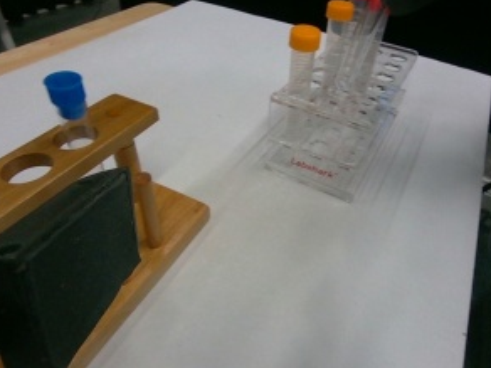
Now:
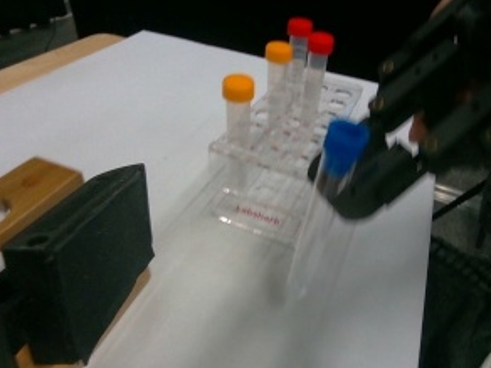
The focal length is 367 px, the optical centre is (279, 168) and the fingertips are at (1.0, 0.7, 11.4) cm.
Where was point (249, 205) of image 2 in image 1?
[304, 158]
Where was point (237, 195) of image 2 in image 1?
[293, 148]
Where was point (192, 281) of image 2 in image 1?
[246, 226]
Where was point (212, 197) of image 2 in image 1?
[268, 149]
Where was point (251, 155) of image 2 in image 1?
[311, 106]
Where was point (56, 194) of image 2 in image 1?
[134, 127]
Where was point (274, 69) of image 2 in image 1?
[335, 27]
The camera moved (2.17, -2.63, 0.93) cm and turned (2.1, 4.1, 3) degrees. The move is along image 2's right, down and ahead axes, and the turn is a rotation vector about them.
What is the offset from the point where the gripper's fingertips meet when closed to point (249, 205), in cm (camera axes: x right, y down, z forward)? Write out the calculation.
In image 1: (304, 158)
Lens distortion: small
Corrected for the turn = (304, 158) rotated by (-2.1, -4.1, -3) degrees = (278, 171)
Parallax in y = 171 - 205 = -34 px
Pixels from centre = 171 - 168 = 3 px
Depth = (focal length * move down - pixels from centre * move ahead) / parallax = (367 * (-2.63) - 3 * 0.93) / (-34) = (-965.21 - 2.79) / (-34) = -968 / (-34) = 28.5 cm
Right of the camera = (x - centre x) * depth / focal length = (249 - 279) * 28.5 / 367 = -2.3 cm
Down from the camera = (y - centre y) * depth / focal length = (205 - 168) * 28.5 / 367 = 2.9 cm
From the fingertips = (right, down, depth) - fingertips = (-2.3, 2.9, 28.5) - (1.0, 0.7, 11.4) = (-3.3, 2.2, 17.1) cm
Would closing now pinch that exact spot? no
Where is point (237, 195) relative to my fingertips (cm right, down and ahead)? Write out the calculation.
In image 1: (293, 148)
Lens distortion: small
Corrected for the turn = (293, 148) rotated by (-2.1, -4.1, -3) degrees = (266, 161)
Parallax in y = 161 - 195 = -34 px
Pixels from centre = 161 - 168 = -7 px
Depth = (focal length * move down - pixels from centre * move ahead) / parallax = (367 * (-2.63) - (-7) * 0.93) / (-34) = (-965.21 - (-6.51)) / (-34) = -958.7 / (-34) = 28.2 cm
Right of the camera = (x - centre x) * depth / focal length = (237 - 279) * 28.2 / 367 = -3.2 cm
Down from the camera = (y - centre y) * depth / focal length = (195 - 168) * 28.2 / 367 = 2.1 cm
From the fingertips = (right, down, depth) - fingertips = (-3.2, 2.1, 28.2) - (1.0, 0.7, 11.4) = (-4.2, 1.4, 16.8) cm
Would closing now pinch that exact spot? no
